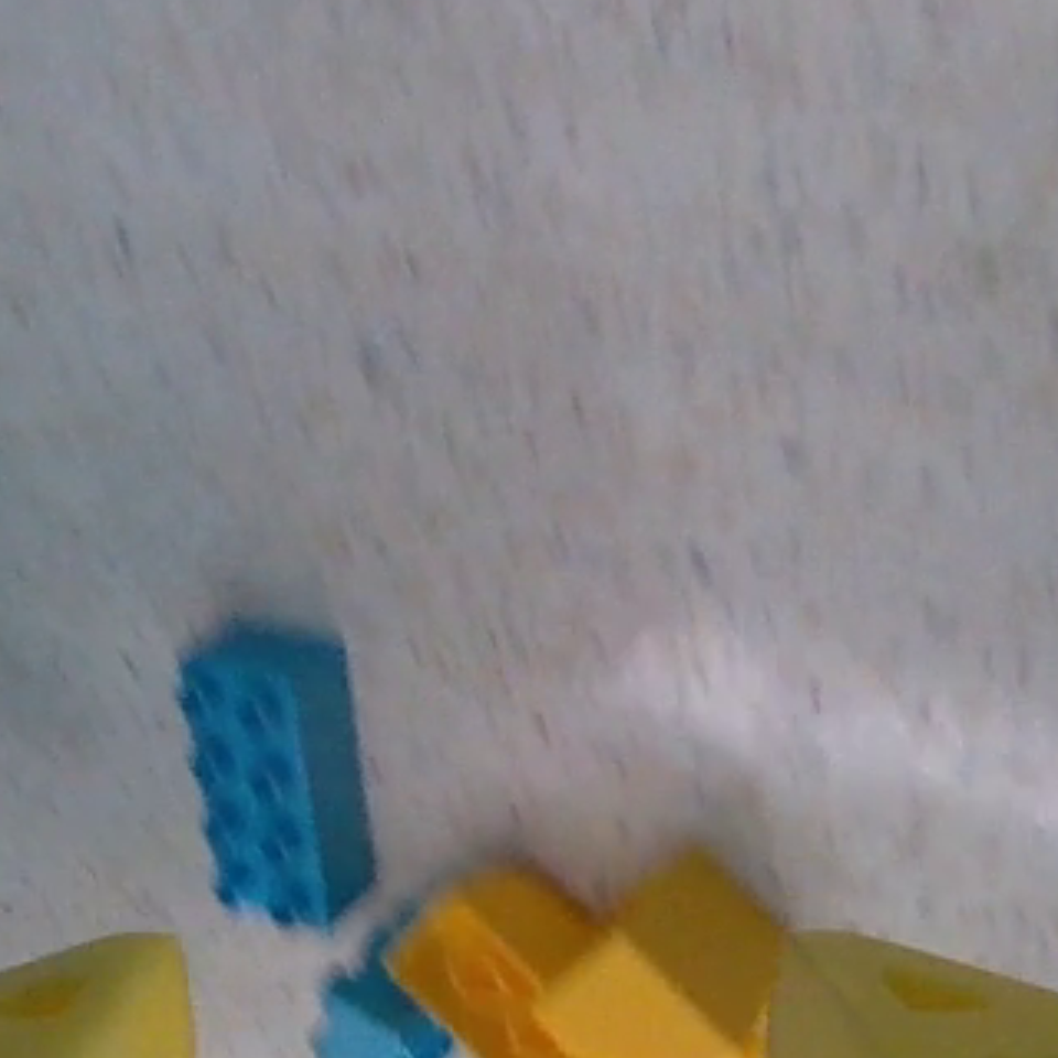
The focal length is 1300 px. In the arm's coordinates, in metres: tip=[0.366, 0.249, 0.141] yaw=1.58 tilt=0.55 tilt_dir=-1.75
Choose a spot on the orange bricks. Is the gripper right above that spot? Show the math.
Orange bricks: pixel (586, 1033)
Where the gripper would land: (914, 478)
Gap right in the image ≈ -0.040 m
Gap up in the image ≈ -0.104 m
Image right, in the arm's axes = (cos(yaw), sin(yaw)) = (cos(1.58), sin(1.58)) = (-0.009, 1.000)
Image up, in the arm's axes = (-sin(yaw), cos(yaw)) = (-1.000, -0.009)
Move = gap right × image right + gap up × image up = -0.040 × (-0.009, 1.000) + (-0.104) × (-1.000, -0.009) = (0.104, -0.039) m
Goal = tip + move = (0.366, 0.249) + (0.104, -0.039) = (0.470, 0.210) m
Distance to move = √(0.104² + (-0.039)²) = 0.111 m
Lined up (within 0.02 m)? 0.111 ≥ 0.02, so no
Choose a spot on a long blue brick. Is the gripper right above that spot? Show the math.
Long blue brick: pixel (276, 768)
Where the gripper would land: (914, 478)
Gap right in the image ≈ -0.117 m
Gap up in the image ≈ -0.078 m
Image right, in the arm's axes = (cos(yaw), sin(yaw)) = (cos(1.58), sin(1.58)) = (-0.009, 1.000)
Image up, in the arm's axes = (-sin(yaw), cos(yaw)) = (-1.000, -0.009)
Move = gap right × image right + gap up × image up = -0.117 × (-0.009, 1.000) + (-0.078) × (-1.000, -0.009) = (0.079, -0.116) m
Goal = tip + move = (0.366, 0.249) + (0.079, -0.116) = (0.445, 0.133) m
Distance to move = √(0.079² + (-0.116)²) = 0.140 m
Lined up (within 0.02 m)? 0.140 ≥ 0.02, so no
